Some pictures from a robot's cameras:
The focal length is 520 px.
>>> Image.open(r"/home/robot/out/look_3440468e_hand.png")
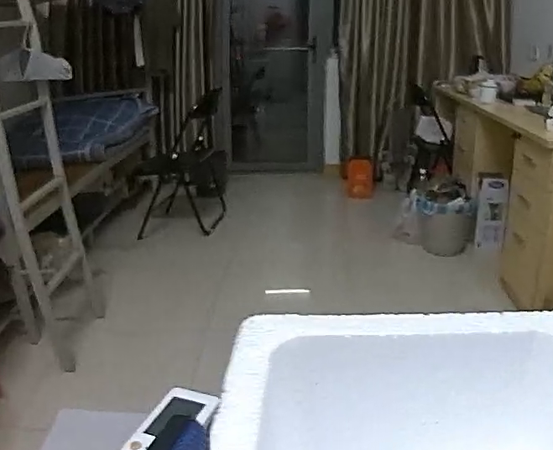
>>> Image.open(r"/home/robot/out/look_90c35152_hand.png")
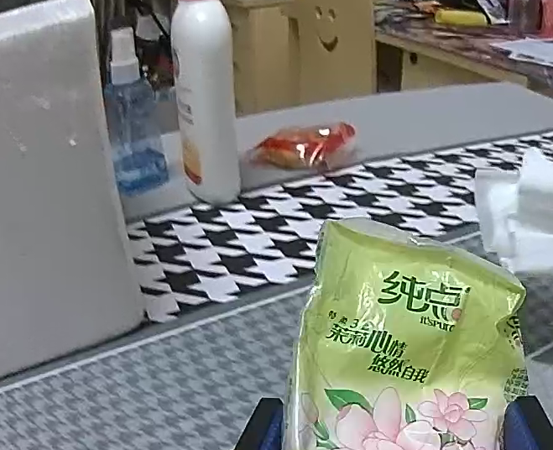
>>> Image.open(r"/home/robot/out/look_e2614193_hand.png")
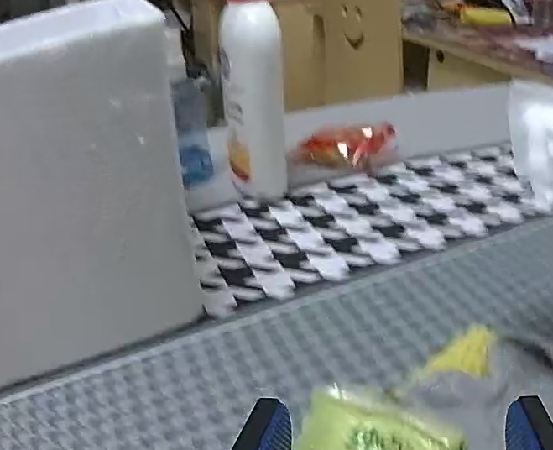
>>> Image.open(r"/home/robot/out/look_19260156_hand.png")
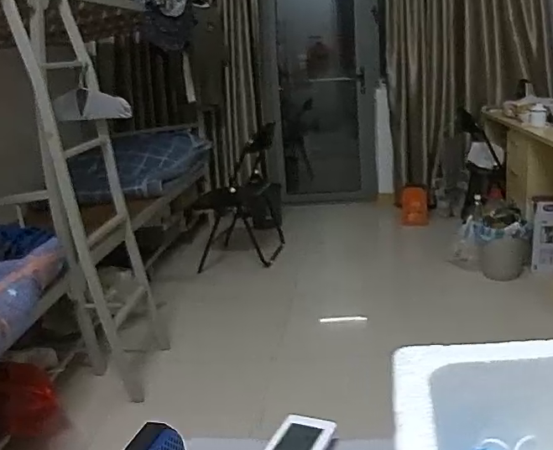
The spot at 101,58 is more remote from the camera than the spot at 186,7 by 0.98 meters.
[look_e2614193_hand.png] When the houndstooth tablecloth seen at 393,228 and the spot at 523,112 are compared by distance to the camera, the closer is the spot at 523,112.
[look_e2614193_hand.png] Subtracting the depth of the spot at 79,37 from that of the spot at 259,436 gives -0.09 meters.
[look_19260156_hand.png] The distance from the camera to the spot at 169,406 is 1.74 meters.
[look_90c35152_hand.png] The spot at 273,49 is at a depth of 1.81 meters.
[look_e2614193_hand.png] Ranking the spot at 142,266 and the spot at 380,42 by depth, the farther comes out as the spot at 380,42.
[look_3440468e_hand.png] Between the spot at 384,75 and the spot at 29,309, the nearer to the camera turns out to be the spot at 29,309.
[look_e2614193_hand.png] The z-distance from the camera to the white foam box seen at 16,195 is 0.21 meters.
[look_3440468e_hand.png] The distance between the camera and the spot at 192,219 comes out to 3.07 meters.
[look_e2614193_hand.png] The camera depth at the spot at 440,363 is 0.22 meters.
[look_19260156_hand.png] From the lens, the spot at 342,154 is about 3.88 meters away.
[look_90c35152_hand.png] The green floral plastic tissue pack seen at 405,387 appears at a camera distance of 0.11 meters.
